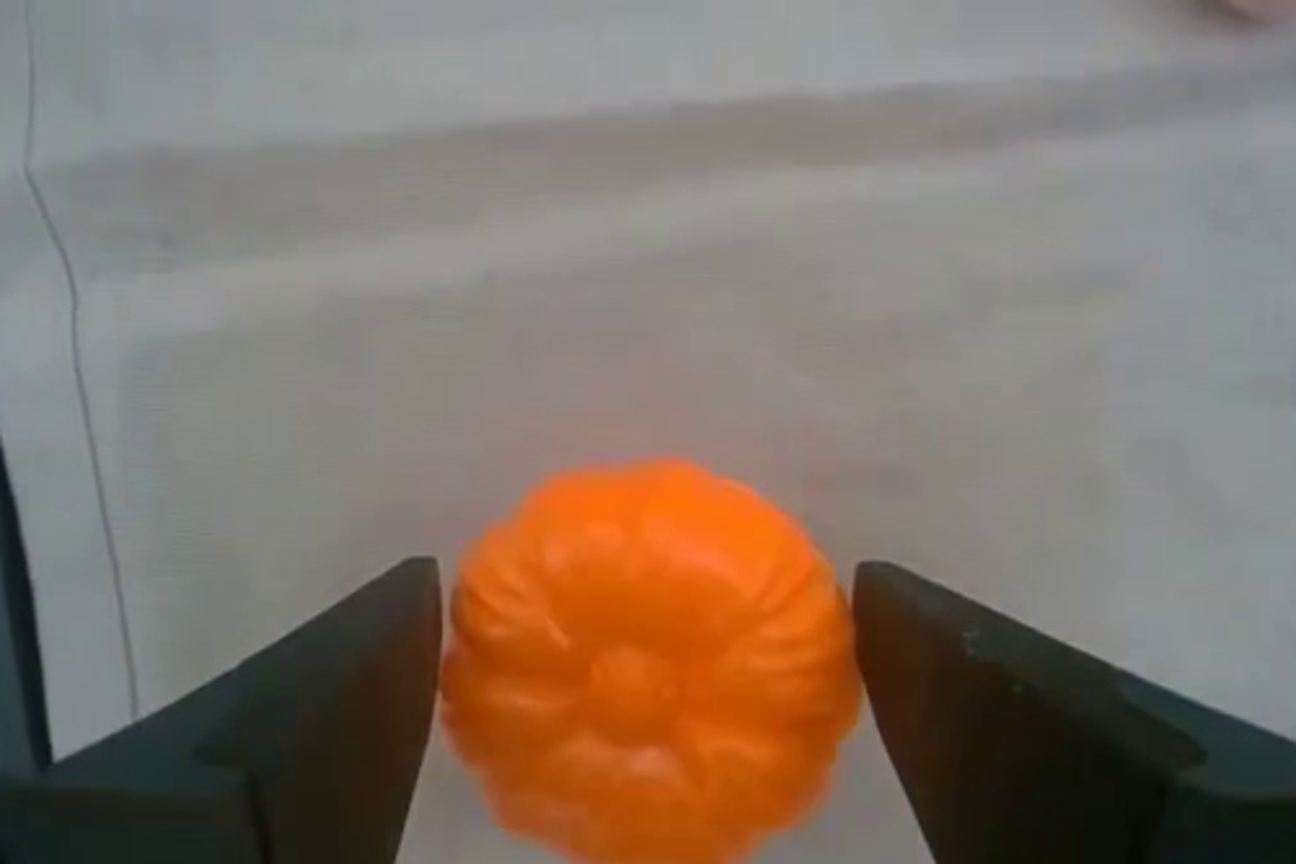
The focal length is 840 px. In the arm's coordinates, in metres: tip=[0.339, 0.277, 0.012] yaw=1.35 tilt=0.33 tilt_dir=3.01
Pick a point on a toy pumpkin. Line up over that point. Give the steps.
Toy pumpkin: pixel (640, 658)
Going straight down, the gripper lands at: (665, 603)
Offset right in the picture ≈ -0.003 m
Offset up in the picture ≈ -0.004 m
Picture right, in the arm's axes = (cos(yaw), sin(yaw)) = (cos(1.35), sin(1.35)) = (0.219, 0.976)
Picture up, in the arm's axes = (-sin(yaw), cos(yaw)) = (-0.976, 0.219)
Move = offset right × picture right + offset up × picture up = -0.003 × (0.219, 0.976) + (-0.004) × (-0.976, 0.219) = (0.003, -0.004) m
New position = tip + move = (0.339, 0.277) + (0.003, -0.004) = (0.342, 0.273) m
Length of the move = √(0.003² + (-0.004)²) = 0.005 m
Lined up before moving (within 0.02 m)? 0.005 < 0.02, so yes
